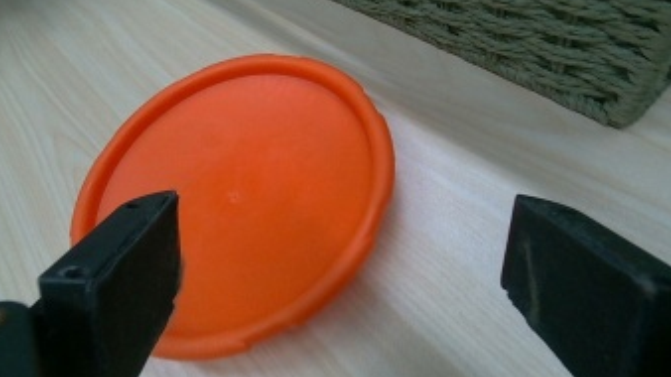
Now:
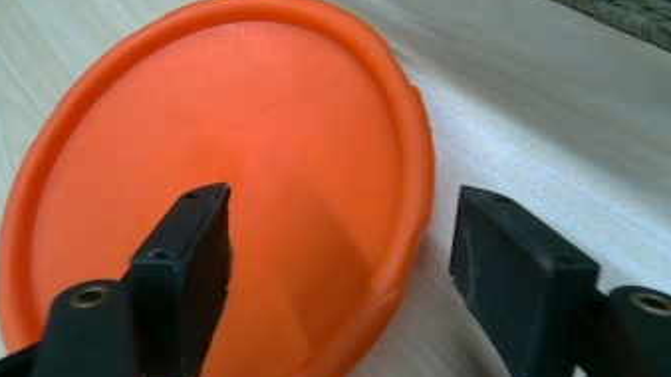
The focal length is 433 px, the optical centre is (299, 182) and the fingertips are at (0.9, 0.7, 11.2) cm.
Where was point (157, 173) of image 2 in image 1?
[190, 184]
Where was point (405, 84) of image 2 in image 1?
[375, 113]
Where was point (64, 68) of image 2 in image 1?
[111, 111]
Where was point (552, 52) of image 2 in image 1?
[473, 97]
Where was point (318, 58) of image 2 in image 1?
[314, 100]
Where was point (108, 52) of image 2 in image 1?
[150, 99]
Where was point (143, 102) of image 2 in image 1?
[178, 134]
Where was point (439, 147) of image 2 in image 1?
[399, 157]
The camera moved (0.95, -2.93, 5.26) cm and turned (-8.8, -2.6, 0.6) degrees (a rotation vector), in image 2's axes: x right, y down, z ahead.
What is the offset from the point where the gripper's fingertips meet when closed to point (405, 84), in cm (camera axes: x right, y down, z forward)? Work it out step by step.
Match in image 1: (375, 113)
Lens distortion: small
Corrected for the turn = (375, 113) rotated by (8.8, 2.6, -0.6) degrees = (398, 41)
Parallax in y = 41 − 84 = -43 px
Pixels from centre = 41 − 182 = -141 px
Depth = (focal length × move down − pixels from centre × move ahead) ÷ parallax = (433 × (-2.93) − (-141) × 5.26) ÷ (-43) = (-1268.69 − (-741.66)) ÷ (-43) = -527.03 ÷ (-43) = 12.3 cm
Right of the camera = (x − centre x) × depth ÷ focal length = (405 − 299) × 12.3 ÷ 433 = 3.0 cm
Down from the camera = (y − centre y) × depth ÷ focal length = (84 − 182) × 12.3 ÷ 433 = -2.8 cm
Offset = (right, down, depth) − fingertips = (3.0, -2.8, 12.3) − (0.9, 0.7, 11.2) = (2.1, -3.5, 1.1) cm
Between the fingers? no
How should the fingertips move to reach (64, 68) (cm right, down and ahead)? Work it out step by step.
Match in image 1: (111, 111)
Lens distortion: small
Corrected for the turn = (111, 111) rotated by (8.8, 2.6, -0.6) degrees = (126, 44)
Parallax in x = 126 − 64 = 62 px
Pixels from centre = 126 − 299 = -173 px
Depth = (focal length × move right − pixels from centre × move ahead) ÷ parallax = (433 × 0.95 − (-173) × 5.26) ÷ 62 = (411.35 − (-909.98)) ÷ 62 = 1321.33 ÷ 62 = 21.3 cm
Right of the camera = (x − centre x) × depth ÷ focal length = (64 − 299) × 21.3 ÷ 433 = -11.6 cm
Down from the camera = (y − centre y) × depth ÷ focal length = (68 − 182) × 21.3 ÷ 433 = -5.6 cm
Offset = (right, down, depth) − fingertips = (-11.6, -5.6, 21.3) − (0.9, 0.7, 11.2) = (-12.5, -6.3, 10.1) cm
Between the fingers? no
